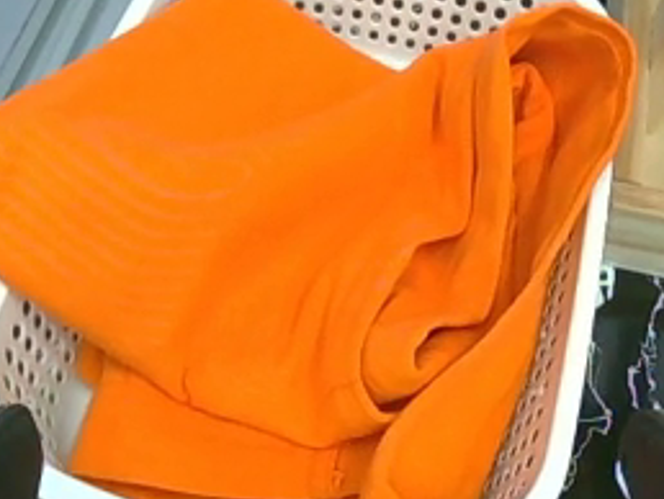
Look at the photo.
point (81, 412) further than 21 cm from cam
[1] Yes
[2] No
1
Point (603, 289) or point (503, 289), farther from camera?
[1] point (503, 289)
[2] point (603, 289)
2
What distance separates point (335, 441) from the camera?
[1] 66.2 cm
[2] 40.5 cm
2
Please identify which of point (395, 487) and point (446, 109) is nearest the camera.
[1] point (395, 487)
[2] point (446, 109)
1
Say the depth of point (389, 327).
[1] 38.7 cm
[2] 18.4 cm
1
How much is the distance from point (603, 289) to point (389, 327)?
[1] 10.9 cm
[2] 18.5 cm
2
